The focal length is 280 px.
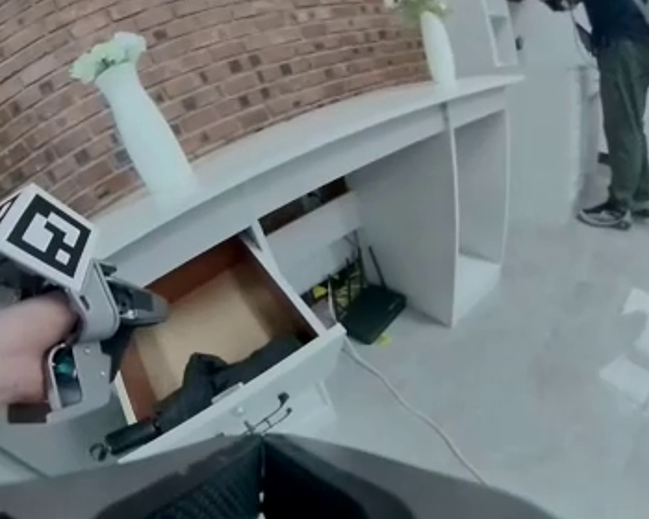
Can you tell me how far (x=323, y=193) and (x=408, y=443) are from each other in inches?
35.63

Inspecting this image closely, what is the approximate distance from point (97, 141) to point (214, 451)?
36.60 inches

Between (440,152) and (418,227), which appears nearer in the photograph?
(440,152)

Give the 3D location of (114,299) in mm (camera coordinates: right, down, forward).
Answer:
(-164, 28, 178)

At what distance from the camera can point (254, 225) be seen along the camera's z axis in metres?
0.434

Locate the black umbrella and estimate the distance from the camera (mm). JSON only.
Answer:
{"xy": [203, 377], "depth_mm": 308}

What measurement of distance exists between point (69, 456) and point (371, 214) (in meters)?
1.168

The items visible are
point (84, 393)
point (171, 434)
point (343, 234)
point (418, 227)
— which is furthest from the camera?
point (343, 234)

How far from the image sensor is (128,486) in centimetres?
4.6

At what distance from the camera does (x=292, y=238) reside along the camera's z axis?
979 millimetres

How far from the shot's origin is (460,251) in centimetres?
116.4

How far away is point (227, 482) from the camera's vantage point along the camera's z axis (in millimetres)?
68

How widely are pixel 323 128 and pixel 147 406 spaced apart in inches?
21.24

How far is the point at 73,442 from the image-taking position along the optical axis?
426 mm

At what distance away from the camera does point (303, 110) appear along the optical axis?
1008 millimetres

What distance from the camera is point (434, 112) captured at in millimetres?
603

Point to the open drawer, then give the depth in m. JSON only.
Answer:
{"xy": [230, 406], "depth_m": 0.255}

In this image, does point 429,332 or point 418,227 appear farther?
point 429,332

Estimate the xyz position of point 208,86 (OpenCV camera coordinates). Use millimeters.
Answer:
(-344, -570, 787)
